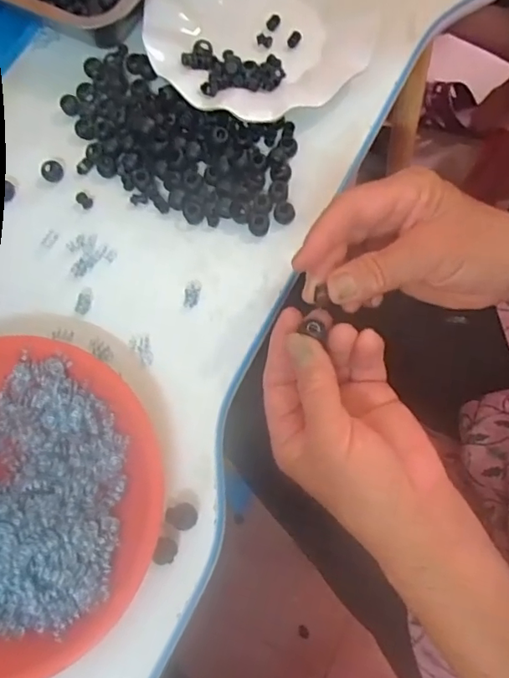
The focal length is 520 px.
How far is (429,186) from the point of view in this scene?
0.286 m

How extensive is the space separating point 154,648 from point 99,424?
13.3 cm

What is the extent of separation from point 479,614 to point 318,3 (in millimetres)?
443

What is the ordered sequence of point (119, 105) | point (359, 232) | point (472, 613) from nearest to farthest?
point (472, 613)
point (359, 232)
point (119, 105)

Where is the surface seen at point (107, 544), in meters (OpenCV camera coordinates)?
(-0.085, 0.119, 0.303)

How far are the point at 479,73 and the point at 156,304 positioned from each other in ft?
3.308

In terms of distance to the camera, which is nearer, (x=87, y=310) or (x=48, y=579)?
(x=48, y=579)

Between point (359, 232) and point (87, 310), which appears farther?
point (87, 310)

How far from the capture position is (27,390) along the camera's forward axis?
1.097 feet

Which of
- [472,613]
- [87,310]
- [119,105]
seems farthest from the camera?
[119,105]

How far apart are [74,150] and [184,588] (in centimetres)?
32.4

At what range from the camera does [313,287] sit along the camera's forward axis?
29.2 cm

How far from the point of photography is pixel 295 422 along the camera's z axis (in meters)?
0.301

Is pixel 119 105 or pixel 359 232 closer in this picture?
pixel 359 232

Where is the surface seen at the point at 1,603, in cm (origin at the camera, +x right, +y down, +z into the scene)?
(-14.2, 14.8, 29.2)

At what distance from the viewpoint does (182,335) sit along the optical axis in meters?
0.357

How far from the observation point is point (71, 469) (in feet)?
1.047

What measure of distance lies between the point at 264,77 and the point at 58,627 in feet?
1.297

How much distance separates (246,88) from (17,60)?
198 mm

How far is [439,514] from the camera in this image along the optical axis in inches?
10.80

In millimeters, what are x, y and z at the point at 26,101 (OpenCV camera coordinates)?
(-186, -193, 425)

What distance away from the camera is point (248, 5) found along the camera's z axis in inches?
17.46

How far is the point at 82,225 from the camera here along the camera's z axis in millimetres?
385
